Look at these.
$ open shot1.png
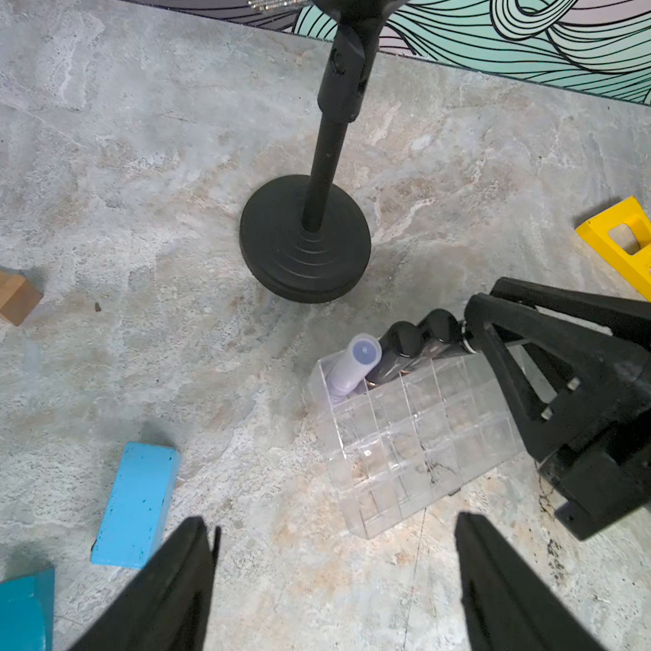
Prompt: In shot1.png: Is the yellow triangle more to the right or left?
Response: Right.

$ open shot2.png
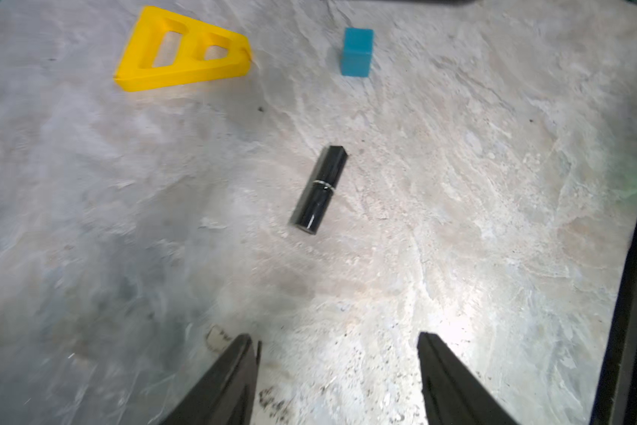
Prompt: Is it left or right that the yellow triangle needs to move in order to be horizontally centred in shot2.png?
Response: Right.

